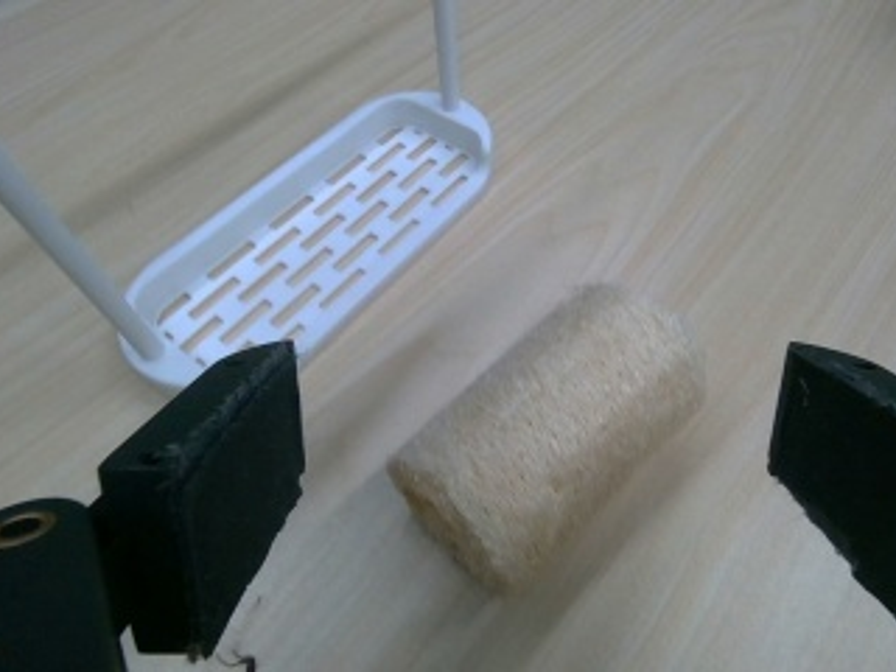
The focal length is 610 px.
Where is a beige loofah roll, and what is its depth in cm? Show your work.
Location: (522, 455)
Edge pixels: (493, 365), (614, 485)
Apparent size = √((614 - 493)² + (485 - 365)²) = 170 px
Actual size ≈ 4.4 cm
Depth = focal length · actual size / apparent size = 610 · 4.4 / 170 = 15.8 cm
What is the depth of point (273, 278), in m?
0.232
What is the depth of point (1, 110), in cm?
29.0
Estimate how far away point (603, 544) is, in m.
0.179
